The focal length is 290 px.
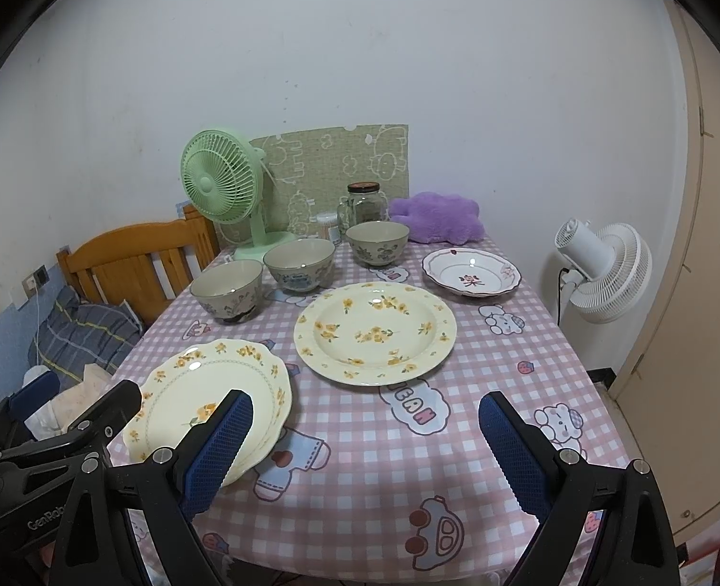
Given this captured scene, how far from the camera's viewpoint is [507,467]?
0.257 ft

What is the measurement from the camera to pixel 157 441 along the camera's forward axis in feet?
0.767

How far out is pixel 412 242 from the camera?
66.4 centimetres

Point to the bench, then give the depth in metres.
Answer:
(463,443), 0.240 metres

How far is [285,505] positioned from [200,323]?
1.150ft

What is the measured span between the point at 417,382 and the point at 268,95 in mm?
709

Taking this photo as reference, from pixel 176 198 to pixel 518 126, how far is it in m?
0.958

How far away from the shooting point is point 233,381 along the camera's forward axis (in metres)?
0.323

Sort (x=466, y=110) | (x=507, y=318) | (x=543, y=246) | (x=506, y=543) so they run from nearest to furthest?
1. (x=506, y=543)
2. (x=507, y=318)
3. (x=466, y=110)
4. (x=543, y=246)

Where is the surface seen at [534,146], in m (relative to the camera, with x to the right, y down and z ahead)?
(0.446, -0.387, 0.593)

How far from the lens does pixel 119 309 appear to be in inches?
32.79

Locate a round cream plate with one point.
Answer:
[375, 331]

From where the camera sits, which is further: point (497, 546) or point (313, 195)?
point (313, 195)

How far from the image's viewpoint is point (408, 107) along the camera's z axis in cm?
58.6

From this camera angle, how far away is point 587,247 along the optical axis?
1.729 feet

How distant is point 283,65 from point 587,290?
92.8 cm

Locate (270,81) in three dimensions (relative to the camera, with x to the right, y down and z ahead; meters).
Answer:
(-0.219, -0.523, 0.559)

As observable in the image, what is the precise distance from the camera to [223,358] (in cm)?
33.8

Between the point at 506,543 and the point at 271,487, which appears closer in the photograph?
the point at 506,543

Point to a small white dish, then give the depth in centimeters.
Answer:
(470, 274), 50.9 centimeters
